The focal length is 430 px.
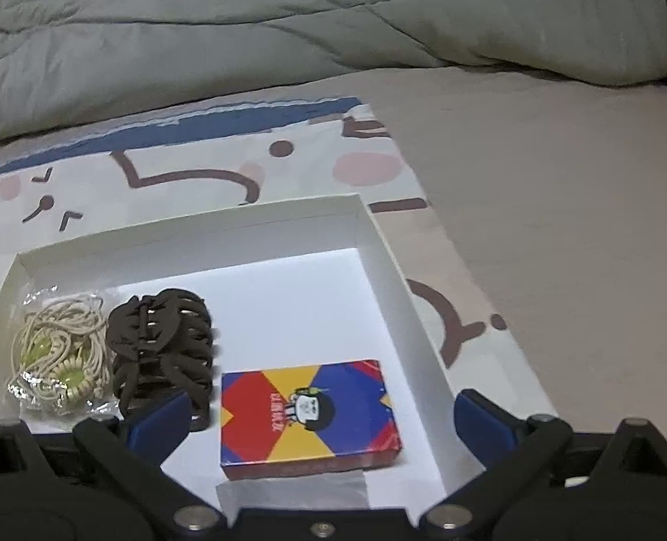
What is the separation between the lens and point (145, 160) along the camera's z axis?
0.401 meters

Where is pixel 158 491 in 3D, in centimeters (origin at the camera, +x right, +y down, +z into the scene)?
(-2.8, 3.5, 5.9)

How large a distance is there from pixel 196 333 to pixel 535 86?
67.7 cm

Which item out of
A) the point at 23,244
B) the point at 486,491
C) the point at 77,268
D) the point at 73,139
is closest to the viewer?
the point at 486,491

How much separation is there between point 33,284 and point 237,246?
170 millimetres

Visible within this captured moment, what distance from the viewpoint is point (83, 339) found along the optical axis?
0.243 meters

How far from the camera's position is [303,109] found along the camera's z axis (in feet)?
1.640

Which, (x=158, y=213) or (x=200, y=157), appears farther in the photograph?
(x=200, y=157)

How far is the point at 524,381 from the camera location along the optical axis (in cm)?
24.2

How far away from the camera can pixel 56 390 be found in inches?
8.40

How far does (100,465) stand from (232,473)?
0.487ft

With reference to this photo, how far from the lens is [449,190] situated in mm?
411

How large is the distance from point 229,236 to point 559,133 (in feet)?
1.550

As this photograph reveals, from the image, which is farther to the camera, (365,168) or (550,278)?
(365,168)

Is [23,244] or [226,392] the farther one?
[23,244]

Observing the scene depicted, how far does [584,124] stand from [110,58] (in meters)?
0.701

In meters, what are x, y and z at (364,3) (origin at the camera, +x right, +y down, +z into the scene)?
(0.048, -0.405, 0.561)

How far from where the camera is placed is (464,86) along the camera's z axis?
0.601 metres

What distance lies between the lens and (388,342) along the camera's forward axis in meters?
0.276

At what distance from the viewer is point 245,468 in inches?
7.67

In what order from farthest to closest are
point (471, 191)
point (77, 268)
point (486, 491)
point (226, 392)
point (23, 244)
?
point (471, 191)
point (23, 244)
point (77, 268)
point (226, 392)
point (486, 491)

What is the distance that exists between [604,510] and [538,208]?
1.305 ft

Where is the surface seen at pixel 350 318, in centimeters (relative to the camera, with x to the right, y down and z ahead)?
(1.1, 3.2, 28.9)
